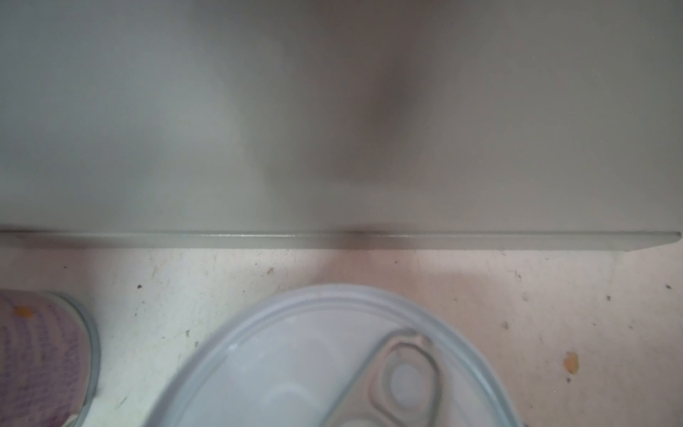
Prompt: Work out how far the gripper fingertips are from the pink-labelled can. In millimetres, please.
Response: 108

